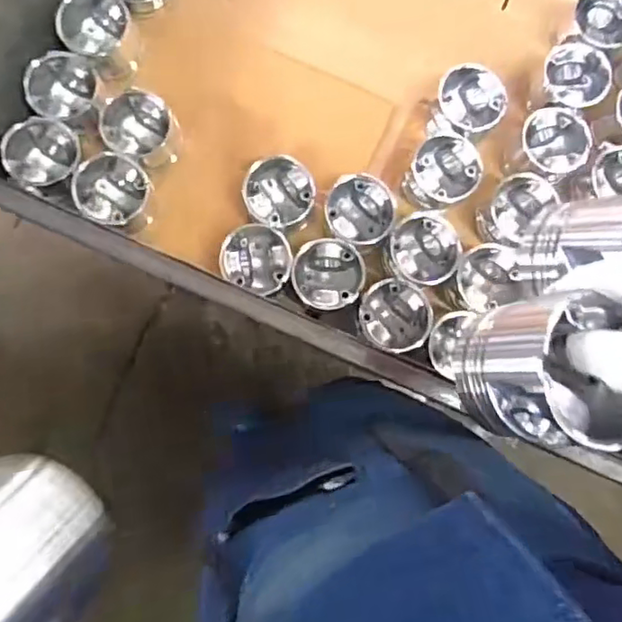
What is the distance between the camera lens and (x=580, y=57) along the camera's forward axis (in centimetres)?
81.8

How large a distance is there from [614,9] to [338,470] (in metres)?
0.78

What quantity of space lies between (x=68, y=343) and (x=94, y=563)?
1.593 feet

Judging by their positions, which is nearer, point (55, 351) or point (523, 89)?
point (523, 89)

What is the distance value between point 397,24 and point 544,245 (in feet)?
2.13

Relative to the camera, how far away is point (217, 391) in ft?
4.35

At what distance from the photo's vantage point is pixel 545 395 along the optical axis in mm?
349

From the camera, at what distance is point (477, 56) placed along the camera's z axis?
2.979 feet

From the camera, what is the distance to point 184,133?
0.87 meters

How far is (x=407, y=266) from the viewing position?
30.99 inches

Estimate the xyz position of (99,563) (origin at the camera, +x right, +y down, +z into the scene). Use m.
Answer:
(-0.413, 0.490, 1.231)

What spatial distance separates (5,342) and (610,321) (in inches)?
51.86

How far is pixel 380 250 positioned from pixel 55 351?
0.91 m

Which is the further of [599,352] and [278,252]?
[278,252]

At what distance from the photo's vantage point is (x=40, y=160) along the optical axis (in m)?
0.81

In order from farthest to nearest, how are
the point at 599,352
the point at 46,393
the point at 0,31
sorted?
the point at 46,393
the point at 0,31
the point at 599,352

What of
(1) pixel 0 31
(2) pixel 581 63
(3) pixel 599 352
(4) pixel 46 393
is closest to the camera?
(3) pixel 599 352

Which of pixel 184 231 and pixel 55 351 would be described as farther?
pixel 55 351

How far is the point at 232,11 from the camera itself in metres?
0.91

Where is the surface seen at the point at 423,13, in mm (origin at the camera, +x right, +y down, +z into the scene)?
(179, -473, 928)

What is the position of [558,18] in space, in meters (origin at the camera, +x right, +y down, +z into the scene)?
(0.378, -0.447, 0.885)

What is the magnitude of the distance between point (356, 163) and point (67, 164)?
401 millimetres

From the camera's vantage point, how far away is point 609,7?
84.3cm
